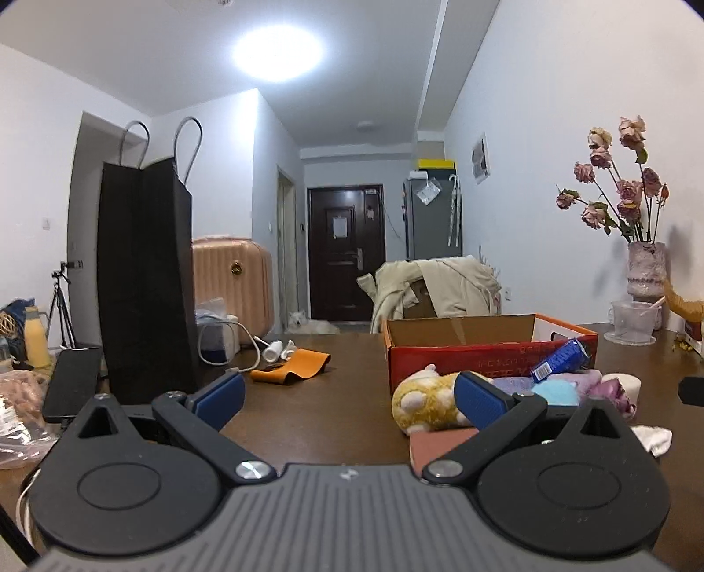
- From where the camera sits, does the spot at (86, 246) lie nearer than the spot at (166, 45)?
- no
- hey which is further back, the spot at (282, 34) or the spot at (390, 554)
- The farther one is the spot at (282, 34).
- Need to know if the spot at (256, 322) is further from the camera than the spot at (474, 119).
- no
- At what distance from the camera does the spot at (484, 211) appear?
- 2.36 m from the camera.
